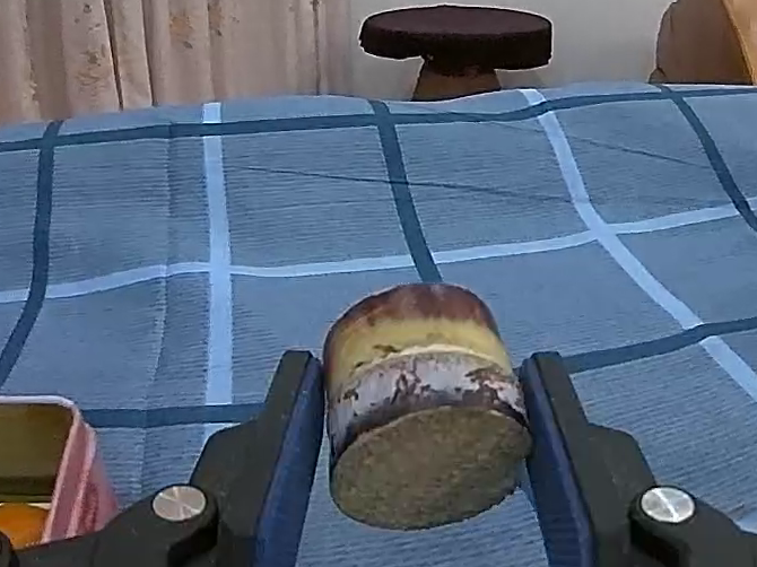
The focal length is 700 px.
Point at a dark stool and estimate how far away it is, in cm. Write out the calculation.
Location: (461, 44)
Edge pixels: (366, 52), (550, 52)
Size in pixels = 550 - 366 = 184 px
True size ≈ 56.7 cm
Distance from the camera = focal length · true size / size in pixels = 700 · 56.7 / 184 = 215.7 cm
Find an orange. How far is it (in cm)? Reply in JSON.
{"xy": [22, 523], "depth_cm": 15.2}
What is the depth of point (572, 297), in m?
0.330
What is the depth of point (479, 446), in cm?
10.2
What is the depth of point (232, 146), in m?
0.395
